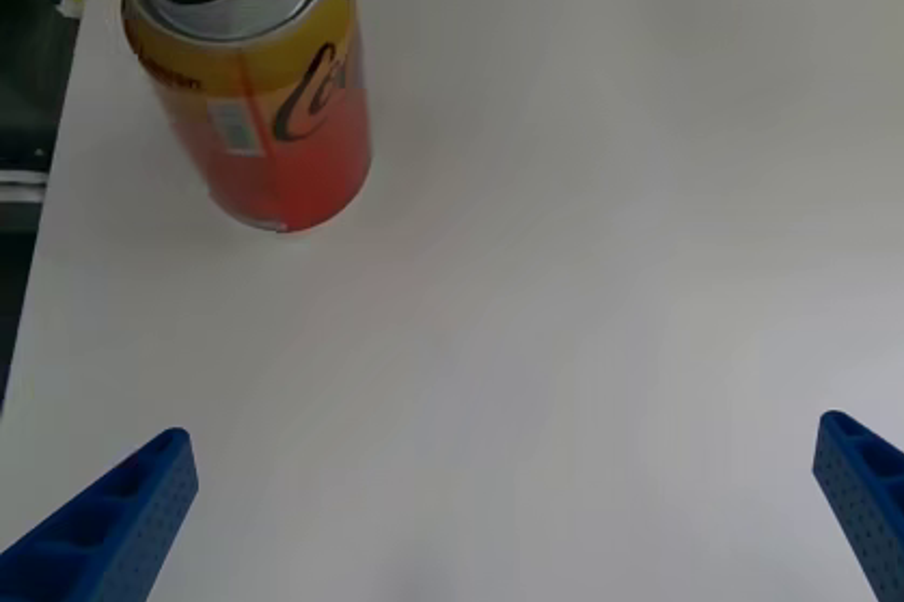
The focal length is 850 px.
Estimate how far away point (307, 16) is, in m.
0.228
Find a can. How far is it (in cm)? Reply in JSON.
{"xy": [249, 63], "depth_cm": 22.4}
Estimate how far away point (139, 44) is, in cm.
22.8
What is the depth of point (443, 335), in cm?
31.5
